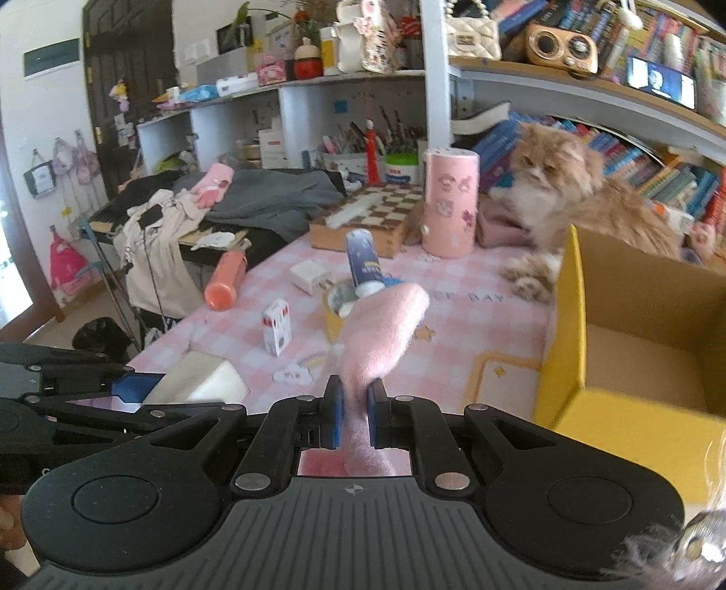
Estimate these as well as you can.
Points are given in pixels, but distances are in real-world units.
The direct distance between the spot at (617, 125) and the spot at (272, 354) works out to 0.853 m.
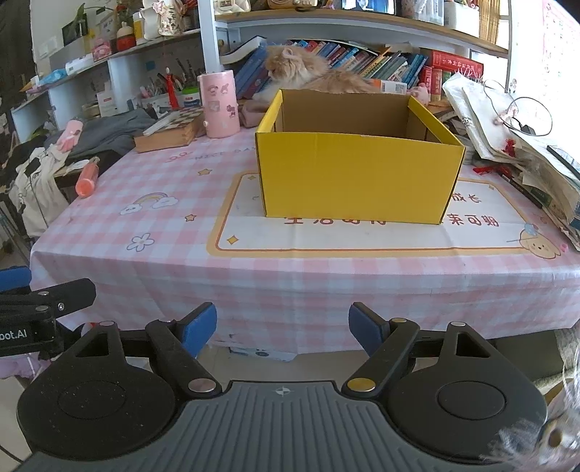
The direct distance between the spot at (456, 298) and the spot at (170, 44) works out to 1.210 m.
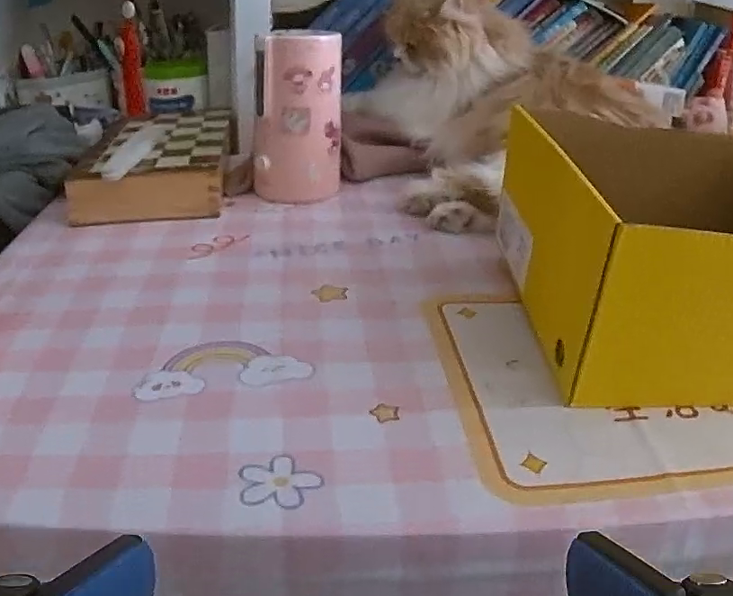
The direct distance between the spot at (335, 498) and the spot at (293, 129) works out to 0.397 m.
